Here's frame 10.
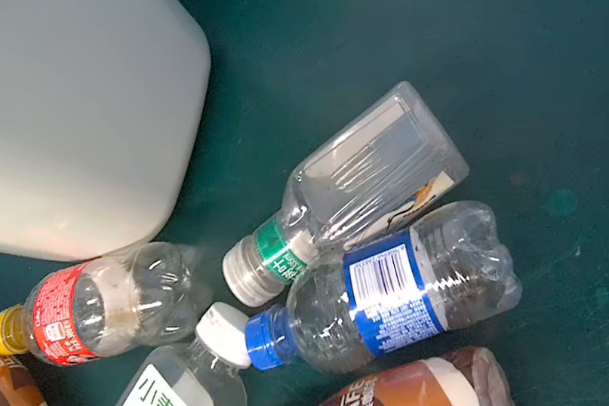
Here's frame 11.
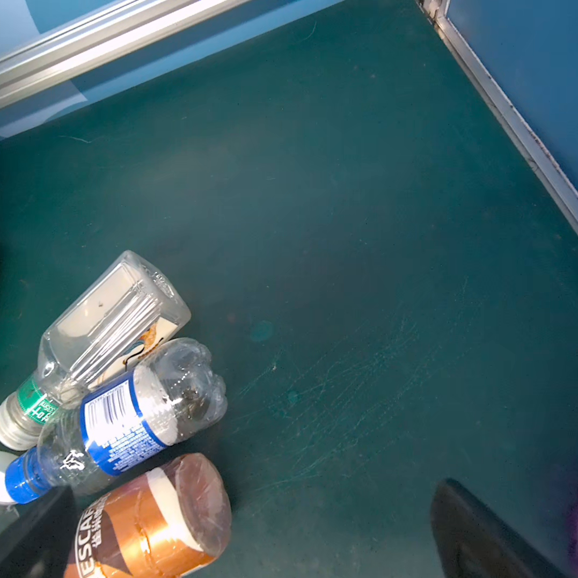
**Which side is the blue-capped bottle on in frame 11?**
Left.

